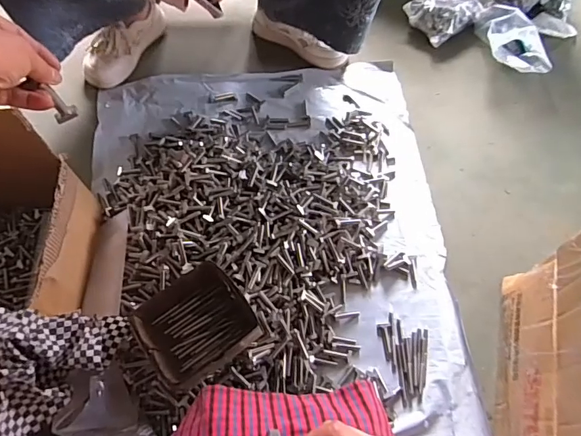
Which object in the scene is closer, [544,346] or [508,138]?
[544,346]

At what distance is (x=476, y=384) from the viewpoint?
29.50 inches

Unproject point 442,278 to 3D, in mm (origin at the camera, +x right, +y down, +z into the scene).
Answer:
(293, 119, 841)

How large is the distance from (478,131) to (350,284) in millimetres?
500

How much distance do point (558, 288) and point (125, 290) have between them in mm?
698

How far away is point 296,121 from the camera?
39.74 inches

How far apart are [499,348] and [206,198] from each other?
1.962 feet

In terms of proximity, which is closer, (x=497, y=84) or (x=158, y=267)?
(x=158, y=267)

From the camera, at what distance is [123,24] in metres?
0.982

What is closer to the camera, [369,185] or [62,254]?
[62,254]

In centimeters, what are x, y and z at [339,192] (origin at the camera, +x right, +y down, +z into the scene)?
(9.8, -5.0, 88.1)

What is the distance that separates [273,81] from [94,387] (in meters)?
0.783

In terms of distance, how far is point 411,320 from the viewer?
80.5 centimetres

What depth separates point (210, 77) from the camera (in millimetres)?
1073

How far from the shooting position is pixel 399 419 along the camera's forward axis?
0.725 meters

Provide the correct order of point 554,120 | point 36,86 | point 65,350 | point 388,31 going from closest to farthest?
point 36,86 → point 65,350 → point 554,120 → point 388,31

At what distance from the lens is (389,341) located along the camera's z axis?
0.781 m

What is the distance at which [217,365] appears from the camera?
678 millimetres

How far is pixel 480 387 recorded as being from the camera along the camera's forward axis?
766 mm

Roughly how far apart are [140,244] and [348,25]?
603 mm

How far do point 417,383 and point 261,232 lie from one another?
0.378 metres

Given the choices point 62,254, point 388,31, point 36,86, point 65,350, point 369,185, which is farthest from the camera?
point 388,31

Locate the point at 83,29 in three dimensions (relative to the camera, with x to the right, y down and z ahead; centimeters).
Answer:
(-44.8, -40.5, 93.6)
